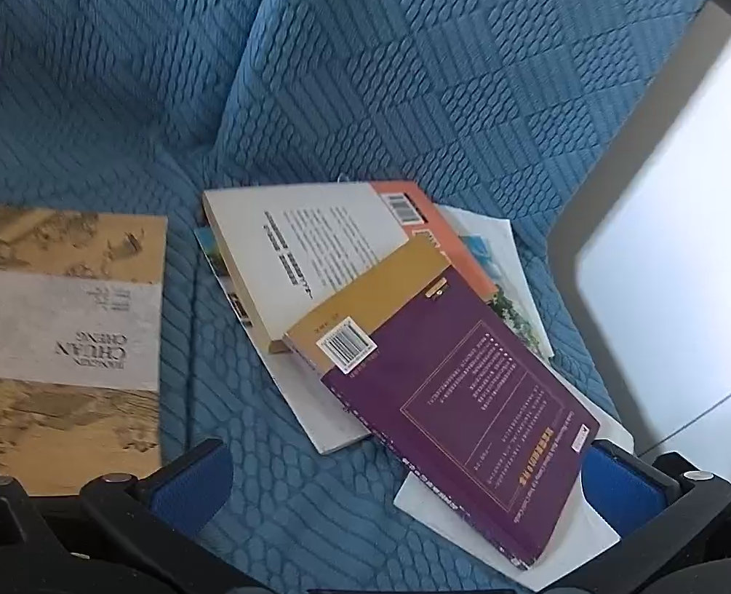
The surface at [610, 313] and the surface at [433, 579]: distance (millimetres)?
419 millimetres
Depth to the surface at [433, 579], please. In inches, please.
11.3 inches
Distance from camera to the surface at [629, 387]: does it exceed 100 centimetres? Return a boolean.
false
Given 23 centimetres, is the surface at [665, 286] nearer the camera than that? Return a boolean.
false
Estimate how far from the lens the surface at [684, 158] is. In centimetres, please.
50.5 centimetres
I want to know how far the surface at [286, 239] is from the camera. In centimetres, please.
40.1 centimetres
